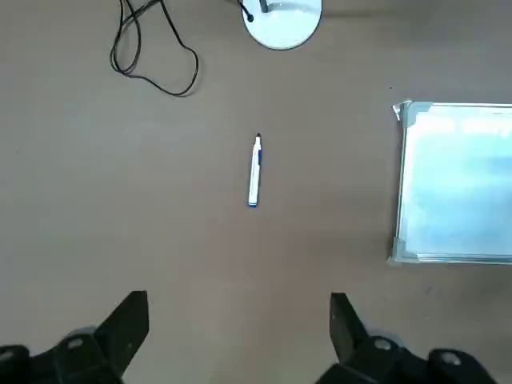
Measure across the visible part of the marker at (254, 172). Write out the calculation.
Physical size: about 13.9 cm
Edges: (252, 207), (258, 132)
Apparent size = sqrt((258 - 252)^2 + (207 - 132)^2) = 75 px
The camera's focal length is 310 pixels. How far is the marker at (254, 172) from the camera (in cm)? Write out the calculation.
Depth = focal length * physical size / apparent size = 310 * 13.9 / 75 = 57.5 cm
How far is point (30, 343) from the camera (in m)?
0.636
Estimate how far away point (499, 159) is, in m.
0.559
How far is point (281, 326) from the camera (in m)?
0.617
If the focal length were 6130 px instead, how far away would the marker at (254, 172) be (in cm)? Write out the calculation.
Depth = focal length * physical size / apparent size = 6130 * 13.9 / 75 = 1136.1 cm
